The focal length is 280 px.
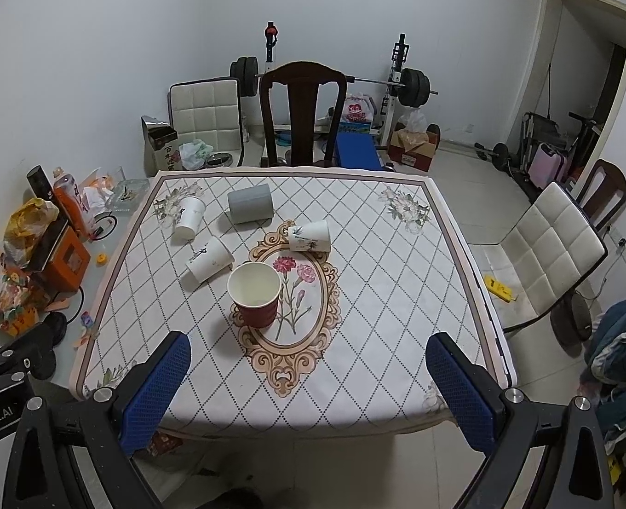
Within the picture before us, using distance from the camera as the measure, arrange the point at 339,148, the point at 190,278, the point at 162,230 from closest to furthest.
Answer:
the point at 190,278, the point at 162,230, the point at 339,148

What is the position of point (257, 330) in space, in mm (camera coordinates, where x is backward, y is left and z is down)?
(-505, 102, 141)

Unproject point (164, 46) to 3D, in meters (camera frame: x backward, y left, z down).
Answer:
(-1.037, 0.770, -1.091)

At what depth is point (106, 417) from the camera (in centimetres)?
5.6

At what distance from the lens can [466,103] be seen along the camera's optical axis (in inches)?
87.71

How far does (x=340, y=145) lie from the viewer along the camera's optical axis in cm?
186.3

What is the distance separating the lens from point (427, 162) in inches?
85.32

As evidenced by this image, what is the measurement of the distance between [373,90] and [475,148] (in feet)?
4.45

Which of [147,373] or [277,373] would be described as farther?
[277,373]

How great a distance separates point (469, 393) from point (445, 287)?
0.57m

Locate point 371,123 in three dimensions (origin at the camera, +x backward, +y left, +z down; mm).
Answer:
(-2079, -473, -1054)

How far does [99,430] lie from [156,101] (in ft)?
5.02

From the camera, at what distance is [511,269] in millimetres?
1016

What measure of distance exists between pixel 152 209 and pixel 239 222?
0.940ft

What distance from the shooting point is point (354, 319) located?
0.53 metres

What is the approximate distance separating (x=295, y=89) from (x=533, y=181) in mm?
2498

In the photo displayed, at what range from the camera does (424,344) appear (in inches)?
19.77

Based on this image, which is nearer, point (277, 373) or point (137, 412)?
point (137, 412)

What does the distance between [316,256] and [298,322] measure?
0.545 ft

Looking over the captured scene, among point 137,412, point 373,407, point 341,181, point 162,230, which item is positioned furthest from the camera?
point 341,181

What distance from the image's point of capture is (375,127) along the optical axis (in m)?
2.27

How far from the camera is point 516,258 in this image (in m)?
1.00

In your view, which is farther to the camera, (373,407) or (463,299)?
(463,299)
